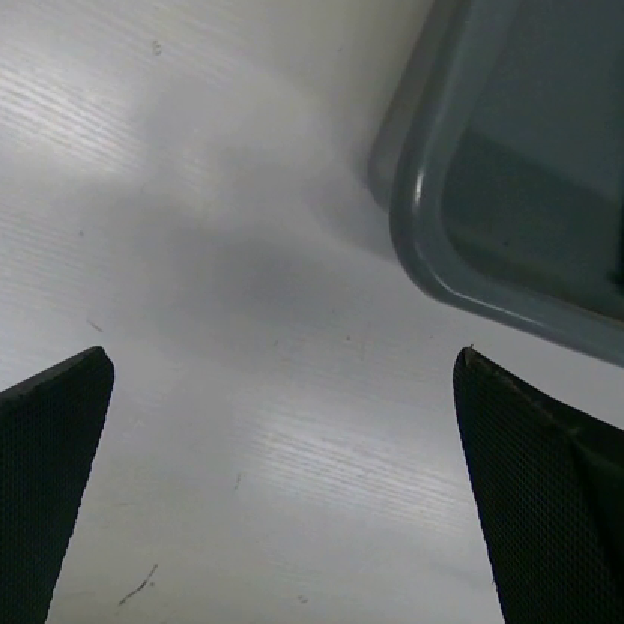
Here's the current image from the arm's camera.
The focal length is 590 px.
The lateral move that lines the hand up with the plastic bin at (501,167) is 139 mm to the right.
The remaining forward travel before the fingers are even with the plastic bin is 237 mm.
